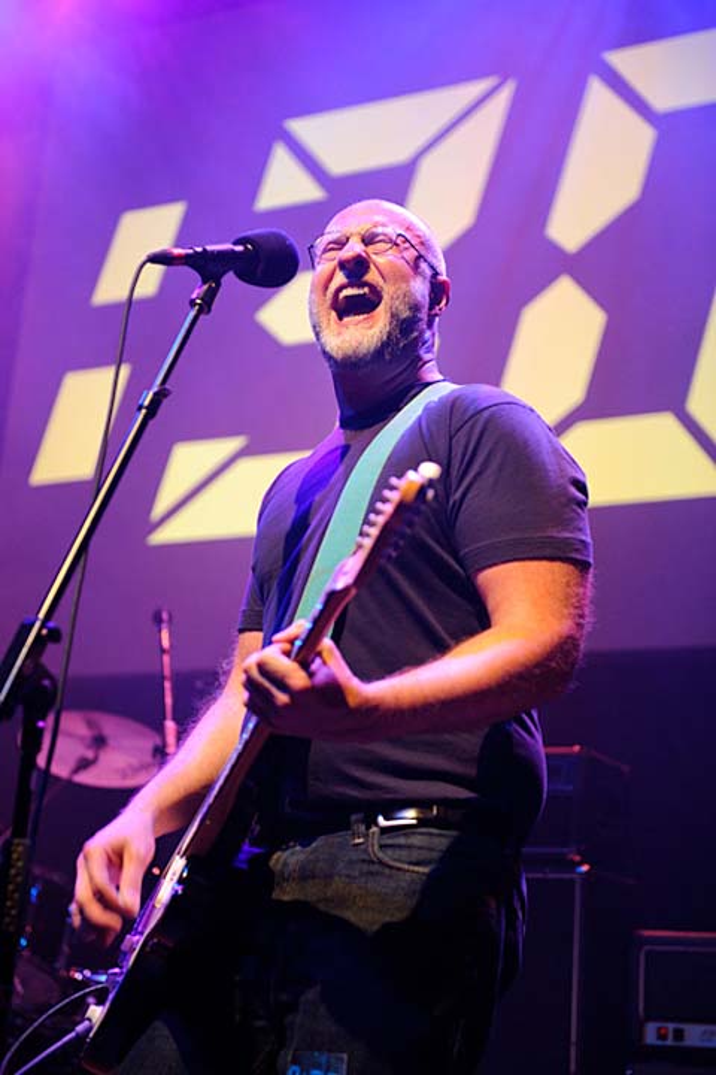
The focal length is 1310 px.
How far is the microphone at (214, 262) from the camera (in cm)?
260.4
